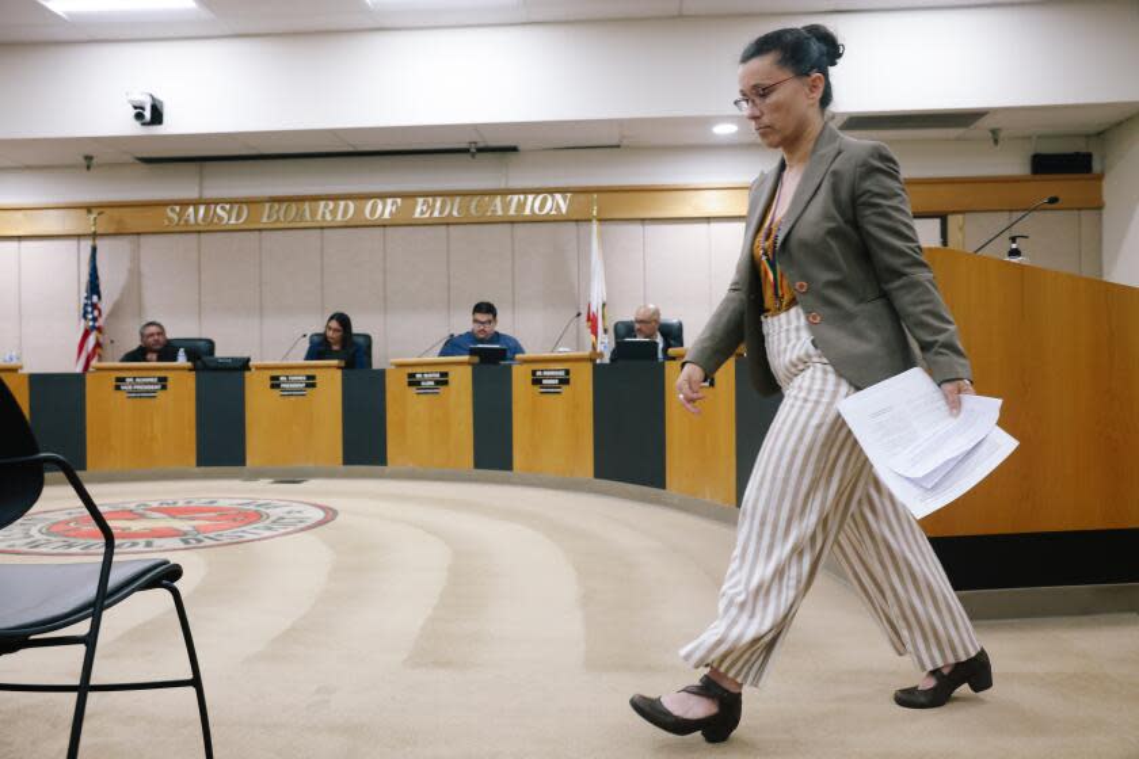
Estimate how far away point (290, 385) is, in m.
6.93
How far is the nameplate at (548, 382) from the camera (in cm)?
606.2
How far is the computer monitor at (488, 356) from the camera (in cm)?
649.2
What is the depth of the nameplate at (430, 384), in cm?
662.1
